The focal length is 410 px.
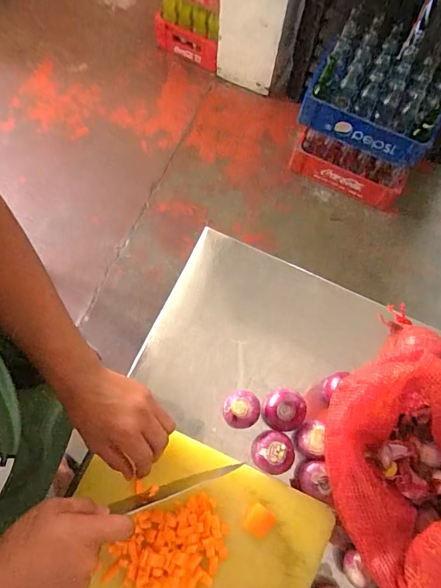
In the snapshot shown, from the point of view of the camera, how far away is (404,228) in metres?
1.491

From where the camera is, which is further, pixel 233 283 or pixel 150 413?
pixel 233 283

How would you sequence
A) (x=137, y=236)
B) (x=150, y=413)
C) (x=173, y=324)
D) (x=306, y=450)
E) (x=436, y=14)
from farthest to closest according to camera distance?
(x=137, y=236) > (x=436, y=14) > (x=173, y=324) > (x=306, y=450) > (x=150, y=413)

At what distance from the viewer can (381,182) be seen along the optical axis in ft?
4.679

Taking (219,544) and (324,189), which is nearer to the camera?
(219,544)

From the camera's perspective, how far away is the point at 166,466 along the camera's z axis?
48.4 cm

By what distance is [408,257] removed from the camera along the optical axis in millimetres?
1487

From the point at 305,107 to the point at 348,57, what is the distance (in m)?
0.169

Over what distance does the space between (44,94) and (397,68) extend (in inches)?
47.87

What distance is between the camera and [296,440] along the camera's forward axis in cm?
52.9

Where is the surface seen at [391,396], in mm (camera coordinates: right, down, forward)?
(177, 109, 419)

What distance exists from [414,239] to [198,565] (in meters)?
1.353

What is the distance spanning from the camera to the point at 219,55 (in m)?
1.588

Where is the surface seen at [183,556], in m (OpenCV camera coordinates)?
(-0.044, 0.307, 0.449)

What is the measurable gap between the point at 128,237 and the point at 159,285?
200 millimetres

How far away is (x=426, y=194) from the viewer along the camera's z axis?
59.93 inches

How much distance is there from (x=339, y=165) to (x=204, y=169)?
1.584ft

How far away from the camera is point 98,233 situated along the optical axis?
1.517 metres

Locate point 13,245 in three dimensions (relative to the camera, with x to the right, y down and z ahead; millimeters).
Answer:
(-194, -41, 391)

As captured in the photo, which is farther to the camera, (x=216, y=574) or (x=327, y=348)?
(x=327, y=348)

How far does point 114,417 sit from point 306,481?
25.3 cm

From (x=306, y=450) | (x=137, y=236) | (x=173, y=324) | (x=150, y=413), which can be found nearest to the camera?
(x=150, y=413)

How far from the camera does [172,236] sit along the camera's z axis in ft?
4.856
